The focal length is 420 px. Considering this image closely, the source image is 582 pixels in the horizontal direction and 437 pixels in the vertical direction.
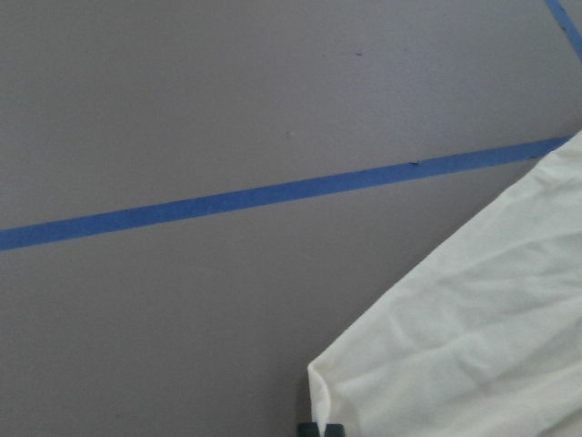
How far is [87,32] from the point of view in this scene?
23.9 centimetres

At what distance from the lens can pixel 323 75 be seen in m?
0.240

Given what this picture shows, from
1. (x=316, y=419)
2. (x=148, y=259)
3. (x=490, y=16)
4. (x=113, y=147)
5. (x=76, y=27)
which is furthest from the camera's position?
(x=490, y=16)

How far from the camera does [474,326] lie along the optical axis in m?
0.185

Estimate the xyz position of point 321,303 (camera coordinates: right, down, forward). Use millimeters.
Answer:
(13, 37, 188)

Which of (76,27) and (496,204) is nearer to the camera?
(496,204)

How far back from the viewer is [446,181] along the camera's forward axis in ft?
0.716

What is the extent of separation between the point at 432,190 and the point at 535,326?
77 mm

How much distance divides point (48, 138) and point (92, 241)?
0.203ft

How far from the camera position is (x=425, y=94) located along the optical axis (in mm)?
240

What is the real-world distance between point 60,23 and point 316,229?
0.189 metres

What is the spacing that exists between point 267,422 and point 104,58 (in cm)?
20.4

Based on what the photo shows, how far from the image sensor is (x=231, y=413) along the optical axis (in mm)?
167

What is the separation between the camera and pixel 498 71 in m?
0.252

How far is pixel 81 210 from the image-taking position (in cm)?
19.6

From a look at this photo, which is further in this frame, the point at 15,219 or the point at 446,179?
the point at 446,179

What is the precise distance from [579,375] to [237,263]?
15.6 centimetres

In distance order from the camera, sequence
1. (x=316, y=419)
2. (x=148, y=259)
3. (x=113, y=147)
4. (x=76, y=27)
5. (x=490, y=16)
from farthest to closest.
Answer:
(x=490, y=16)
(x=76, y=27)
(x=113, y=147)
(x=148, y=259)
(x=316, y=419)

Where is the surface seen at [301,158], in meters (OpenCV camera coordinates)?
(0.005, -0.032, 0.217)

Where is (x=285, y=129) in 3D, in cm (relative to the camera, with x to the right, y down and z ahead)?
(-0.3, -4.8, 22.3)

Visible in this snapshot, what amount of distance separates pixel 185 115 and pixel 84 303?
0.105 metres

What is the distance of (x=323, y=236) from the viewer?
0.201 m

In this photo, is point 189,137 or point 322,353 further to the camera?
point 189,137
